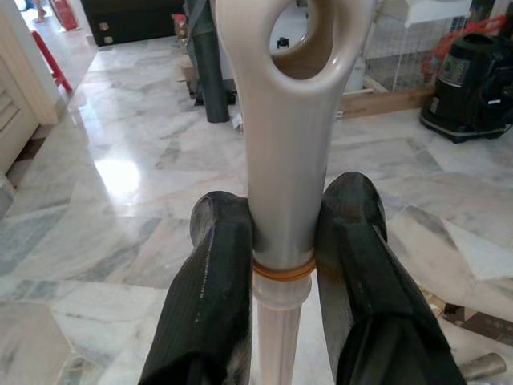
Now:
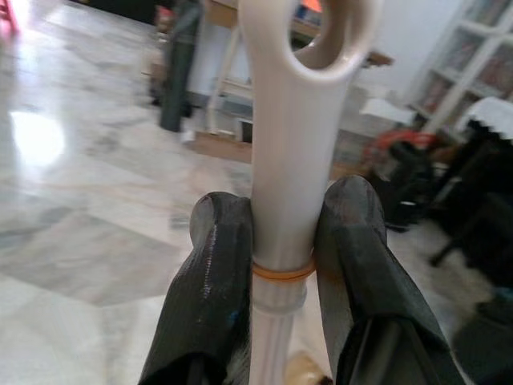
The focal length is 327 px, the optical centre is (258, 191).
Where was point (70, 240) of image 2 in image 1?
[168, 243]
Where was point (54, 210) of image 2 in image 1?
[147, 223]
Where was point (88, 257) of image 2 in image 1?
[187, 253]
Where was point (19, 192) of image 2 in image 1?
[117, 216]
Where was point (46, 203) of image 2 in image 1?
[139, 219]
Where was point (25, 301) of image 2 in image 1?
[151, 302]
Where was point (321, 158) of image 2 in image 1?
moved
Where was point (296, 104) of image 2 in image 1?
moved
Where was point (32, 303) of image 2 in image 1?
[157, 302]
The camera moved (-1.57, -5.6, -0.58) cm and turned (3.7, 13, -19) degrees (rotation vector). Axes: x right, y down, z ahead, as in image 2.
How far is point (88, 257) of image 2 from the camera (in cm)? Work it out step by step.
Match in image 1: (187, 253)
Lens distortion: small
Corrected for the turn = (187, 253) rotated by (-3.7, -13, 19) degrees = (81, 239)
Parallax in y = 239 − 257 = -18 px
Pixels from centre = 239 − 191 = 48 px
Depth = (focal length × move down − pixels from centre × move ahead) / parallax = (327 × (-5.6) − 48 × (-0.58)) / (-18) = (-1831.2 − (-27.84)) / (-18) = -1803.36 / (-18) = 100.2 cm
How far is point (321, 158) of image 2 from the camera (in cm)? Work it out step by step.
Match in image 1: it moved, so can't triangulate
Estimated depth ≈ 8.1 cm
